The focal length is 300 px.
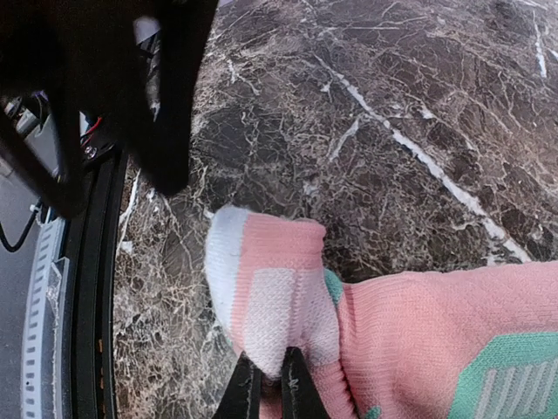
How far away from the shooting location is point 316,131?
6.81 inches

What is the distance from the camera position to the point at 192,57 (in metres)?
0.087

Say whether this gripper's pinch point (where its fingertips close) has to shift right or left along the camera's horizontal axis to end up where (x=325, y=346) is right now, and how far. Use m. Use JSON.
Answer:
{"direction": "right", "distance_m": 0.018}

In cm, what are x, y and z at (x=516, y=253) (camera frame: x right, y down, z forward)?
(10.6, 1.9, 9.8)

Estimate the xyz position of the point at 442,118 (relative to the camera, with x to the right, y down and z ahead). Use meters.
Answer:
(0.097, -0.052, 0.145)

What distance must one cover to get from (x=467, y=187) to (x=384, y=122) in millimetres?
61

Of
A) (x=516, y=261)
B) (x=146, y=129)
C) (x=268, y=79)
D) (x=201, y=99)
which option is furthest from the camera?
(x=201, y=99)

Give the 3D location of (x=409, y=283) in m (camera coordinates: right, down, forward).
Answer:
(0.049, 0.026, 0.095)

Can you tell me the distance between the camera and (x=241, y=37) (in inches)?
11.08

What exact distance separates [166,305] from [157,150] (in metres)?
0.103

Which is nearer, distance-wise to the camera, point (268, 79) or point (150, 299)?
point (150, 299)

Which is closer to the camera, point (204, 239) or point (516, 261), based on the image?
point (516, 261)

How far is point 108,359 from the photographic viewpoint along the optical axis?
0.483 feet

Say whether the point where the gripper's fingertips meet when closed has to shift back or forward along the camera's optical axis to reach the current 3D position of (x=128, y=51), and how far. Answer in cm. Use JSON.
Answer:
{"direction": "back", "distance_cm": 3.7}

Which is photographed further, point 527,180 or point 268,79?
point 268,79

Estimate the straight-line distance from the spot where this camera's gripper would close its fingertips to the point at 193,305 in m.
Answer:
0.065

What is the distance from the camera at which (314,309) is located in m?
0.090

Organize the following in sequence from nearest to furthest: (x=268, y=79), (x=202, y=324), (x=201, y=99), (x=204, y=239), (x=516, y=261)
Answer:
(x=516, y=261)
(x=202, y=324)
(x=204, y=239)
(x=268, y=79)
(x=201, y=99)

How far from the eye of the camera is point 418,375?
0.256 ft

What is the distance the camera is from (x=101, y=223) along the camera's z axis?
21.1cm

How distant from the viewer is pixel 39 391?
14.9 centimetres

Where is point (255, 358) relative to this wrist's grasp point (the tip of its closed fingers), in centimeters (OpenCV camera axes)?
(-0.5, -0.9, -1.5)

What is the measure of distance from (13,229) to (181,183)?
1.197 feet

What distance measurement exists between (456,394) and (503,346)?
21 mm

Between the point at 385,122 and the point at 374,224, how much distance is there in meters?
0.065

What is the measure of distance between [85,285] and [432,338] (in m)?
0.215

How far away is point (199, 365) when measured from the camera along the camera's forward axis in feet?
0.419
